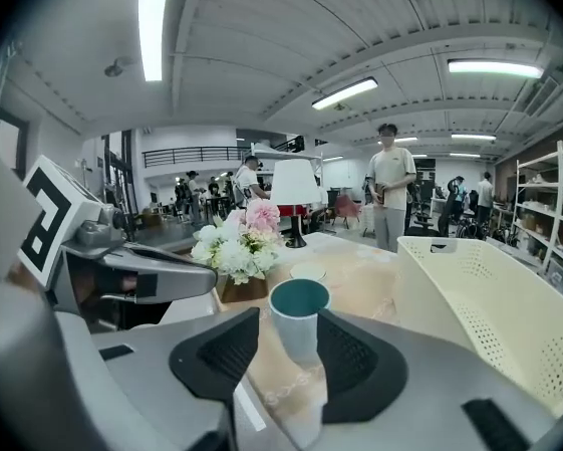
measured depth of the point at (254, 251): 31 cm
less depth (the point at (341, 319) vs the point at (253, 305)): the point at (341, 319)
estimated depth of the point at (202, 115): 277 cm
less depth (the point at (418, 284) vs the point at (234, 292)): the point at (418, 284)
